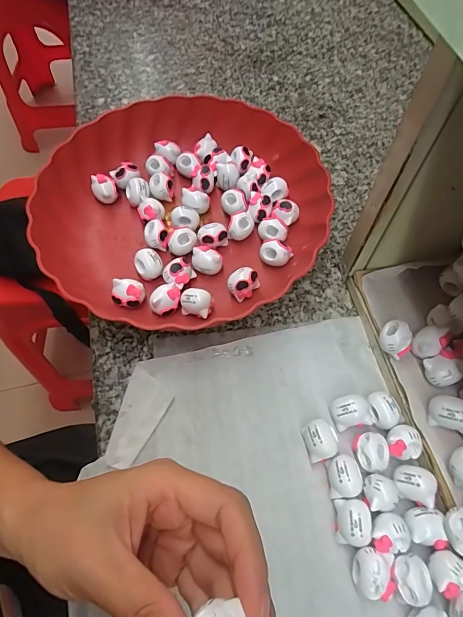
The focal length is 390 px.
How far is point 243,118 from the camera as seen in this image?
376 mm

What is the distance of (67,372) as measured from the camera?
113.2 centimetres

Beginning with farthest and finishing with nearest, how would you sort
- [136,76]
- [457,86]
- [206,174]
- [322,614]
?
[136,76]
[206,174]
[322,614]
[457,86]

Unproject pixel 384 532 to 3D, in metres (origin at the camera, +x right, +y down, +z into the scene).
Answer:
(0.089, 0.130, 0.225)

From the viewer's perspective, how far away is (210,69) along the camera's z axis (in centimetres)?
48.3

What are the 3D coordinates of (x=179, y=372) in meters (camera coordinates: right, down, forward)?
(-0.039, 0.048, 0.291)

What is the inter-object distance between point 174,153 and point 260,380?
240 millimetres

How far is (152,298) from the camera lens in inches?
11.93

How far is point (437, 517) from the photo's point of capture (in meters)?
0.231

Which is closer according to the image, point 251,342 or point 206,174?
point 251,342

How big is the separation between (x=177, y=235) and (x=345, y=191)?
17.6cm

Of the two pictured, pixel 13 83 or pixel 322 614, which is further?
pixel 13 83

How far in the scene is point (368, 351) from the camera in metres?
0.301

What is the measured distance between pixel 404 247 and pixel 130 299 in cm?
21.4

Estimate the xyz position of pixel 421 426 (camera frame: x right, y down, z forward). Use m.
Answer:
(0.127, 0.079, 0.258)

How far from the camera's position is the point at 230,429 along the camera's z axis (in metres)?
0.275

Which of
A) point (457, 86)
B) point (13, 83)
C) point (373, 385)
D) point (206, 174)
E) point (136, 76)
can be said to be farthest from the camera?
point (13, 83)

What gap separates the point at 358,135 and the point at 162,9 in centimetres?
36.0

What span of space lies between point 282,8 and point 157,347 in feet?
1.744

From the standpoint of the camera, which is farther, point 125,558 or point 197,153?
point 197,153

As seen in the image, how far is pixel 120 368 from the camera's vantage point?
29.9 cm

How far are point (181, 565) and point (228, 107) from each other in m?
0.373

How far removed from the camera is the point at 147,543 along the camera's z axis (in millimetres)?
178
